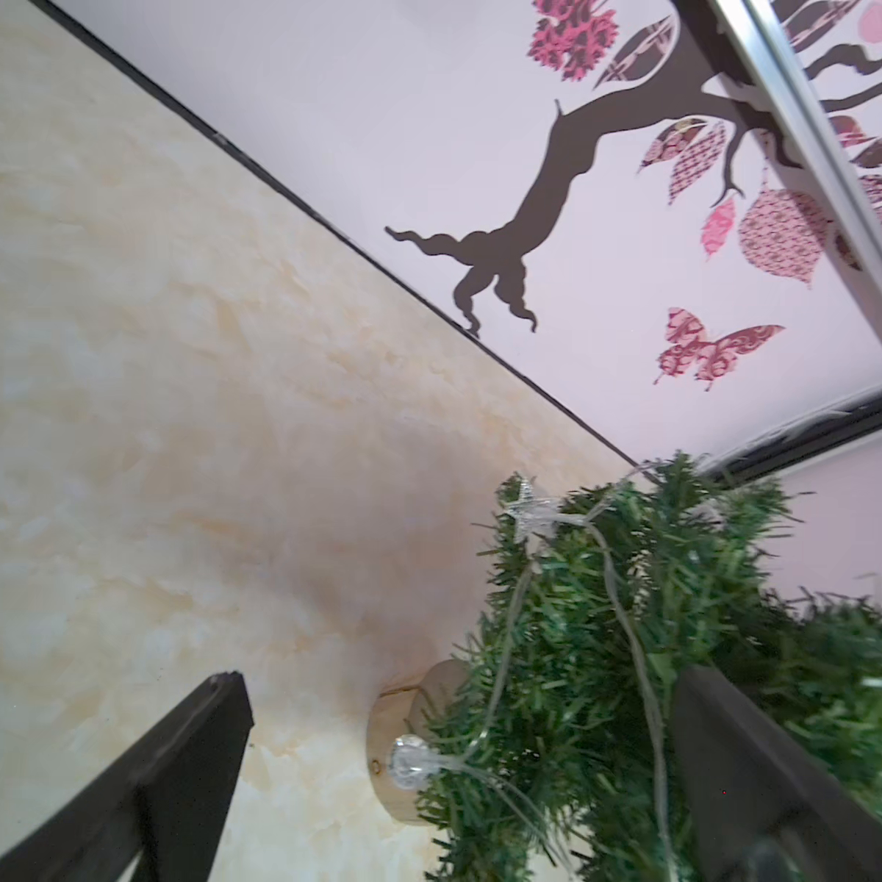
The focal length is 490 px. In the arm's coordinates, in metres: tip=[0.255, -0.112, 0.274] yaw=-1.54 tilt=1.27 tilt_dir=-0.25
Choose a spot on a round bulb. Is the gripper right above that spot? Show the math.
Round bulb: pixel (409, 758)
Where the gripper would land: (113, 800)
Offset right in the image ≈ 0.063 m
Offset up in the image ≈ 0.006 m
Image right, in the arm's axes = (cos(yaw), sin(yaw)) = (cos(-1.54), sin(-1.54)) = (0.031, -1.000)
Image up, in the arm's axes = (-sin(yaw), cos(yaw)) = (1.000, 0.031)
Move = offset right × image right + offset up × image up = 0.063 × (0.031, -1.000) + 0.006 × (1.000, 0.031) = (0.008, -0.063) m
Goal = tip + move = (0.255, -0.112) + (0.008, -0.063) = (0.263, -0.175) m
Distance to move = √(0.008² + (-0.063)²) = 0.064 m
Lined up (within 0.02 m)? 0.064 ≥ 0.02, so no
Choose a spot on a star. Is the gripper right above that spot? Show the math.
Star: pixel (525, 507)
Where the gripper would land: (113, 800)
Offset right in the image ≈ 0.106 m
Offset up in the image ≈ 0.112 m
Image right, in the arm's axes = (cos(yaw), sin(yaw)) = (cos(-1.54), sin(-1.54)) = (0.031, -1.000)
Image up, in the arm's axes = (-sin(yaw), cos(yaw)) = (1.000, 0.031)
Move = offset right × image right + offset up × image up = 0.106 × (0.031, -1.000) + 0.112 × (1.000, 0.031) = (0.115, -0.103) m
Goal = tip + move = (0.255, -0.112) + (0.115, -0.103) = (0.370, -0.215) m
Distance to move = √(0.115² + (-0.103)²) = 0.154 m
Lined up (within 0.02 m)? 0.154 ≥ 0.02, so no
